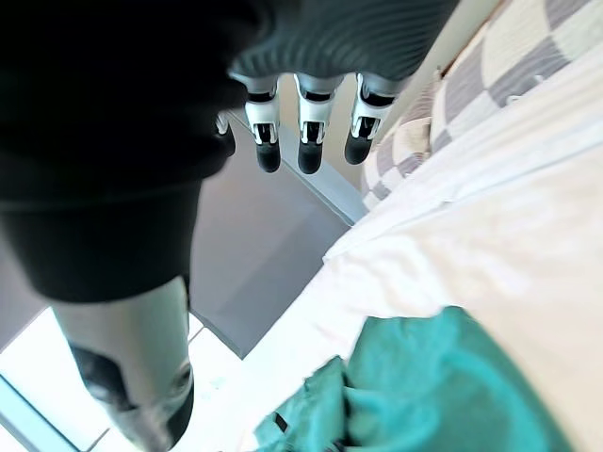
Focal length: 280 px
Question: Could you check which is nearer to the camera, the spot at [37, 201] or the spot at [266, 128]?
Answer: the spot at [37, 201]

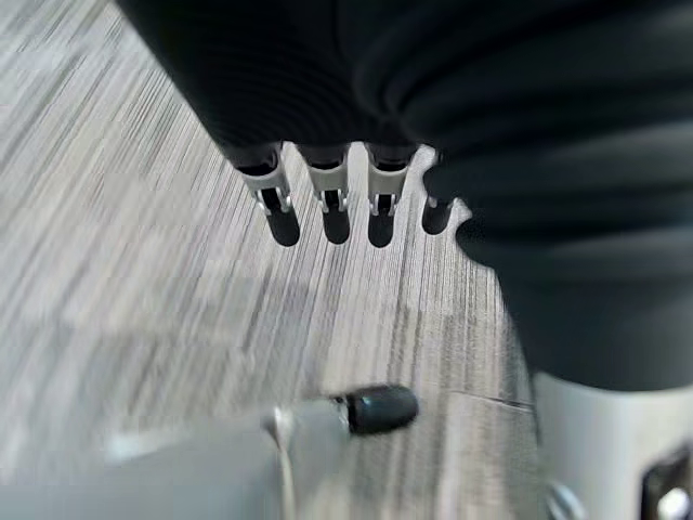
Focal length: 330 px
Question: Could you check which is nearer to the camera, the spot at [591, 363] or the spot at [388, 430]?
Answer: the spot at [591, 363]

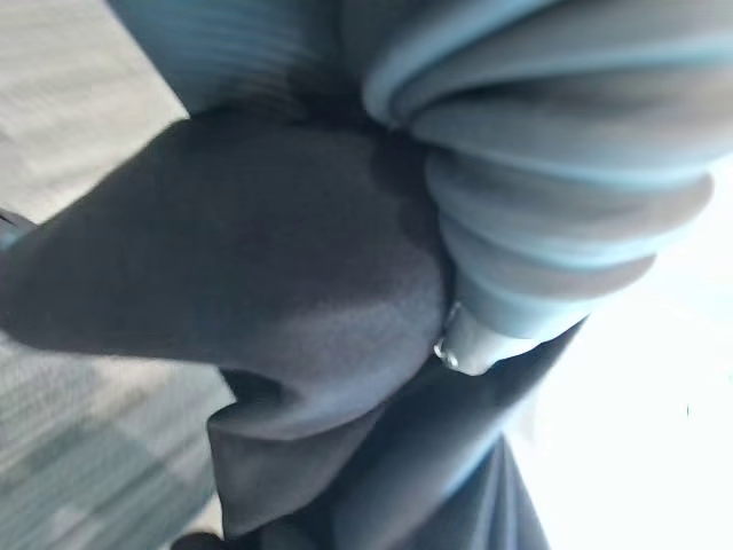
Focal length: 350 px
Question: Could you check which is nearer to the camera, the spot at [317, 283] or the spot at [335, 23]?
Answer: the spot at [335, 23]

